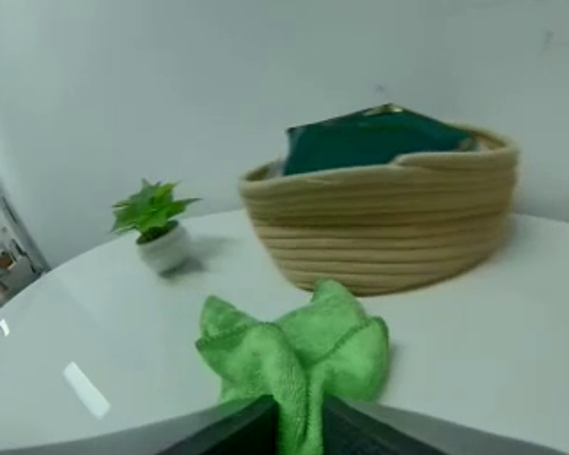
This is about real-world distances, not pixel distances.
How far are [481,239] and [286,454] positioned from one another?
0.635 feet

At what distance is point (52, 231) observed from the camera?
120.7 centimetres

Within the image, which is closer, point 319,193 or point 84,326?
point 319,193

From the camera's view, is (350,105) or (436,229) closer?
(436,229)

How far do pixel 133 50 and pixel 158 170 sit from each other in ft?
0.725

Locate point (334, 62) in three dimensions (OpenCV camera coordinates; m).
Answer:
(0.049, -0.173, 0.259)

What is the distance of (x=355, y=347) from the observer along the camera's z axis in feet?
0.408

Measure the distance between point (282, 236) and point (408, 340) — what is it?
0.116 m

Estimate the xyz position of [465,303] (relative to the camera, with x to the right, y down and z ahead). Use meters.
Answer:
(0.123, 0.049, 0.153)

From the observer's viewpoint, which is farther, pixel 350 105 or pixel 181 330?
pixel 350 105

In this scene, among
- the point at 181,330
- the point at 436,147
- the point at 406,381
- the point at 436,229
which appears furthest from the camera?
the point at 181,330

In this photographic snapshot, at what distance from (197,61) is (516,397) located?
1.527 feet

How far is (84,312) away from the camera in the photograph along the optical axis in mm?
278

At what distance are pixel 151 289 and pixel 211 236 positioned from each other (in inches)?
4.34

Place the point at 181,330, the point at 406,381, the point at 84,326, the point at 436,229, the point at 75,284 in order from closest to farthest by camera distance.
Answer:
the point at 406,381, the point at 436,229, the point at 181,330, the point at 84,326, the point at 75,284

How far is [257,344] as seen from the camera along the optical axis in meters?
0.119

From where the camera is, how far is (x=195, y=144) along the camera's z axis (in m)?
0.416

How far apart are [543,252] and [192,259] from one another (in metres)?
0.361

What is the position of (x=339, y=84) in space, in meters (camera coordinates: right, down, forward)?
(0.056, -0.153, 0.268)

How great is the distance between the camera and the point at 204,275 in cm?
27.5

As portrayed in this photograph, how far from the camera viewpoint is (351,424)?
7.6cm

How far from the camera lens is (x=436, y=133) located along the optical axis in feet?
0.620

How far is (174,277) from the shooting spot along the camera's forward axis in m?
0.290
